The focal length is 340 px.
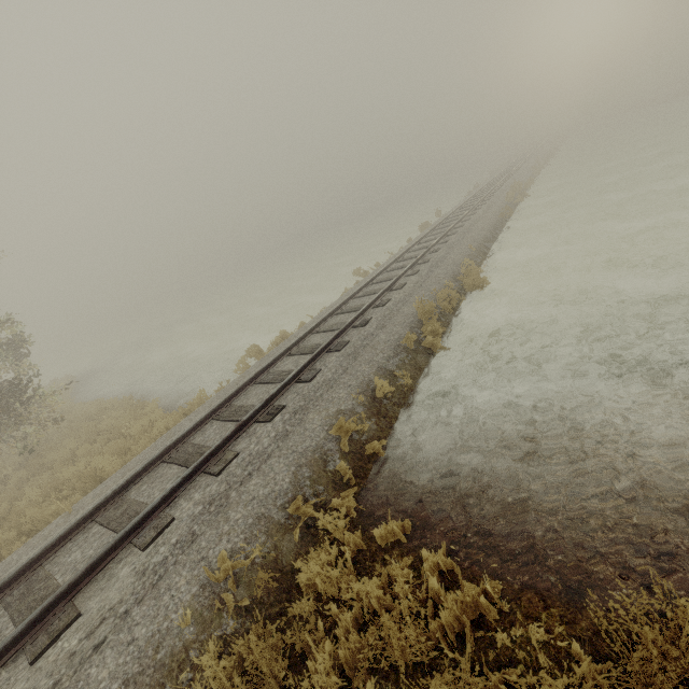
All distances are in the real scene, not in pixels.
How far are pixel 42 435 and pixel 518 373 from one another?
44.2 ft

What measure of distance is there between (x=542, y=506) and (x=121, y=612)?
17.5ft

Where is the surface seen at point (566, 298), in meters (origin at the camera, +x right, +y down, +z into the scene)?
(5.86, -1.21, 9.08)

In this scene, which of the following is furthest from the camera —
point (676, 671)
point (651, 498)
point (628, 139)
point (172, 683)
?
point (628, 139)

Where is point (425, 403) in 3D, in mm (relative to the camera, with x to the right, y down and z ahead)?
(1643, 1186, 6965)

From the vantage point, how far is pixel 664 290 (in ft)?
25.3

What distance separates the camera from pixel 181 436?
24.5 ft

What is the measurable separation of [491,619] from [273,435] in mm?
4369

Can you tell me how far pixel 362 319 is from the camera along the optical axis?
10.4 m

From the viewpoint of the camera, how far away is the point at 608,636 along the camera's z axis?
9.53ft

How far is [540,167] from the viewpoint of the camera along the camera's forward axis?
3288 centimetres

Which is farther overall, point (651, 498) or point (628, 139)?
point (628, 139)

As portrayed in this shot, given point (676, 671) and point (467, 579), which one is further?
point (467, 579)

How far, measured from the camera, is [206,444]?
7168 millimetres

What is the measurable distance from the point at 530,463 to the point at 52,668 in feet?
20.5

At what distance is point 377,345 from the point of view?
347 inches

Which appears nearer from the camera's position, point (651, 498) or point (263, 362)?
point (651, 498)

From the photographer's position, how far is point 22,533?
298 inches

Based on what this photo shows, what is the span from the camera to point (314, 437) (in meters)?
6.20

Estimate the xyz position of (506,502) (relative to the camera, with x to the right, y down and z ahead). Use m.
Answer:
(2.05, 2.00, 4.36)

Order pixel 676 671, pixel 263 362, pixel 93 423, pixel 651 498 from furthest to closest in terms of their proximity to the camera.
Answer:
pixel 93 423
pixel 263 362
pixel 651 498
pixel 676 671

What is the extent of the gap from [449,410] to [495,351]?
232 cm
